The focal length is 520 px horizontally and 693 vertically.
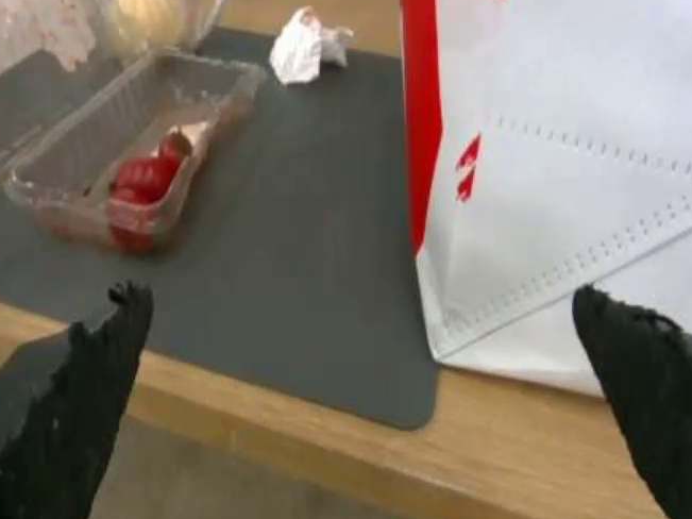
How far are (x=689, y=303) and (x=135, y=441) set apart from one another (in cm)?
114.8

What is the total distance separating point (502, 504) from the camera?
22.5 centimetres

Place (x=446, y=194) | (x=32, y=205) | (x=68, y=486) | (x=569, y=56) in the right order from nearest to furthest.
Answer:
(x=68, y=486)
(x=569, y=56)
(x=446, y=194)
(x=32, y=205)

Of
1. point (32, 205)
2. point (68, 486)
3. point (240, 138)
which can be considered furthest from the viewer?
point (240, 138)

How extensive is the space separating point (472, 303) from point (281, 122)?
244 mm

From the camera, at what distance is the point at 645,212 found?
0.215 metres

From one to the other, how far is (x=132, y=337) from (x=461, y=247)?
0.559 feet

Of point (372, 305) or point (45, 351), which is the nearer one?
point (45, 351)

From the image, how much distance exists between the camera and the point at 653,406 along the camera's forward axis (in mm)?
100

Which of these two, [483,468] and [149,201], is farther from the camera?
[149,201]

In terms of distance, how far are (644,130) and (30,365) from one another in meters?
0.213

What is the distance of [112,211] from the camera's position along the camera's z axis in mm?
292

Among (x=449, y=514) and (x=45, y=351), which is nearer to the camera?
(x=45, y=351)

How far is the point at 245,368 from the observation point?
25.9 cm

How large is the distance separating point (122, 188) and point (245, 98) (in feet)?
0.458

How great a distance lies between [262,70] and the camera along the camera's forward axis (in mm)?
437

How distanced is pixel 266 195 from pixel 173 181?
78mm

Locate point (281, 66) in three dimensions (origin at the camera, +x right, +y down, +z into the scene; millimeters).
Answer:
(-62, -138, 501)

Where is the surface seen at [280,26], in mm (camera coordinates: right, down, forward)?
(-80, -210, 633)

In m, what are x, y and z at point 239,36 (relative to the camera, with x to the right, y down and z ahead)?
(-0.118, -0.184, 0.578)

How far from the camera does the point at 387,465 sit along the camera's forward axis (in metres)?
0.232

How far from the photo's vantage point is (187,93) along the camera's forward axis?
459 millimetres

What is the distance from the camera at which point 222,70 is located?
0.444 m
